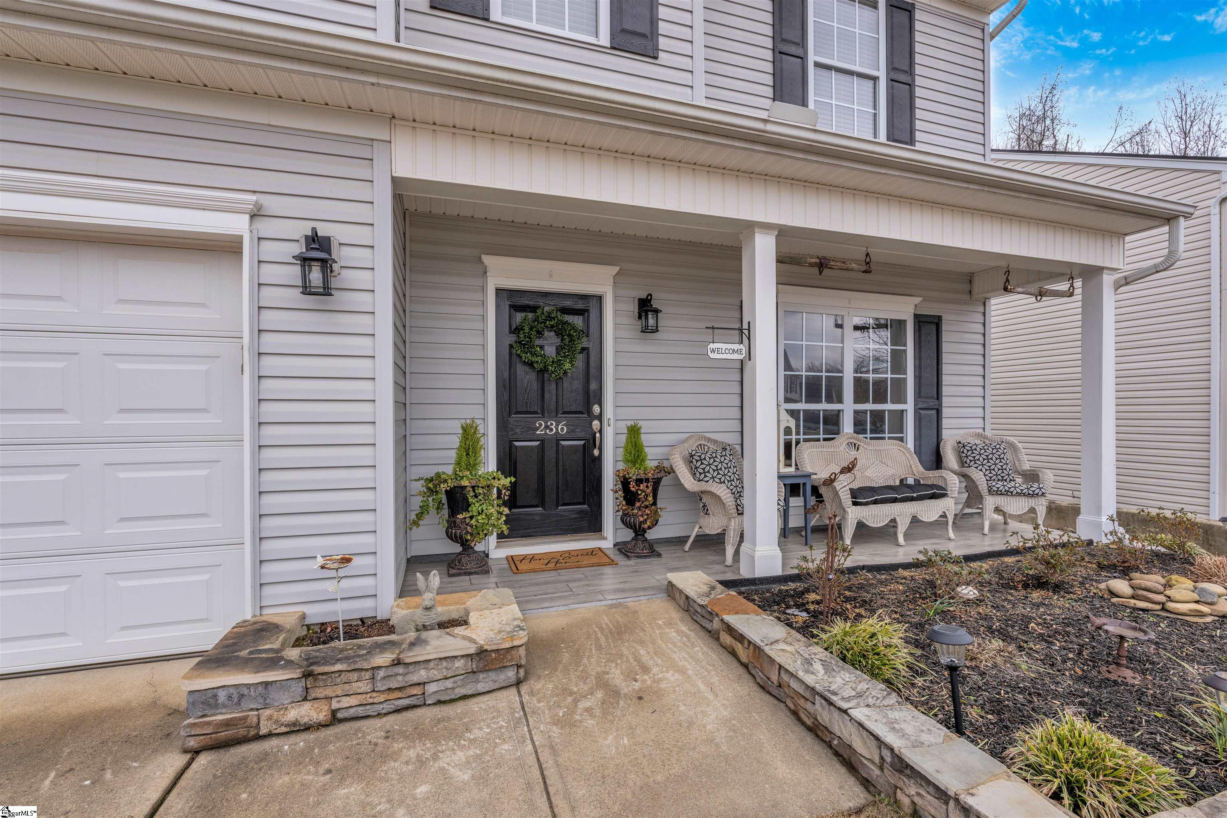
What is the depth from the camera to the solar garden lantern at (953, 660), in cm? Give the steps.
Opposite edges: (931, 627), (964, 734)
Physical size parallel to the image plane: about 38.8 cm
Size in pixels = sqrt((964 - 931)^2 + (734 - 627)^2) = 112 px
Focal length: about 550 px
Distance from the camera = focal length * physical size / size in pixels = 550 * 38.8 / 112 = 190.5 cm
